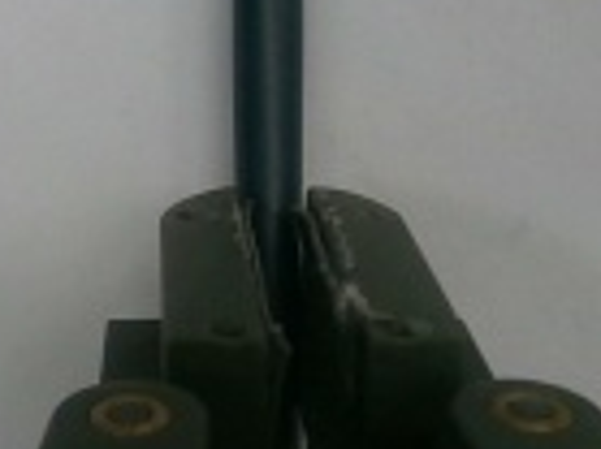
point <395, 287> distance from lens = 8 centimetres
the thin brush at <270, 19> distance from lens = 10 centimetres
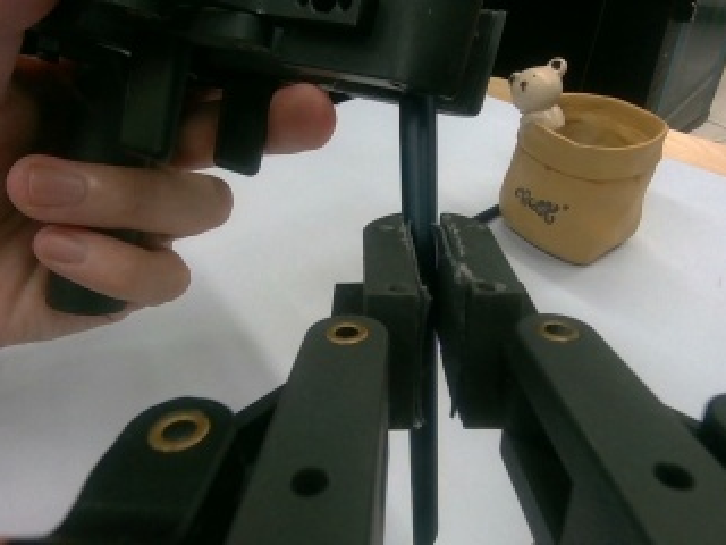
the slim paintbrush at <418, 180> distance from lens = 10 centimetres
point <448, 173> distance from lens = 39 centimetres
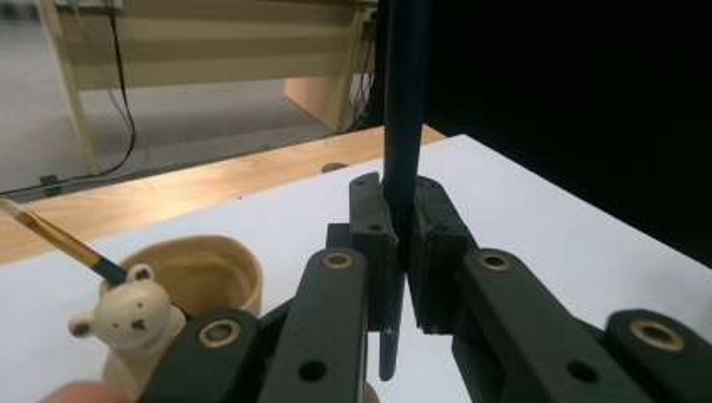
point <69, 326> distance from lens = 14 centimetres
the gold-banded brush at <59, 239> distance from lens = 16 centimetres
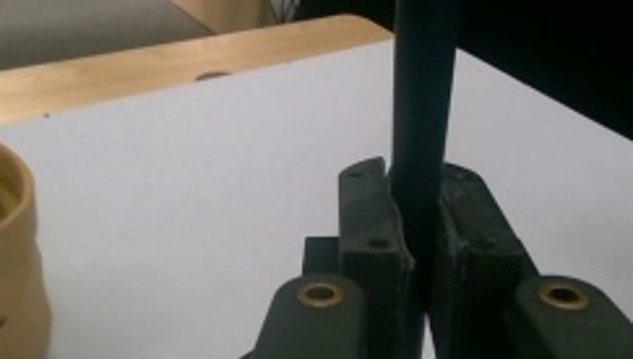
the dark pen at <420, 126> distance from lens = 9 centimetres
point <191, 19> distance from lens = 224 centimetres
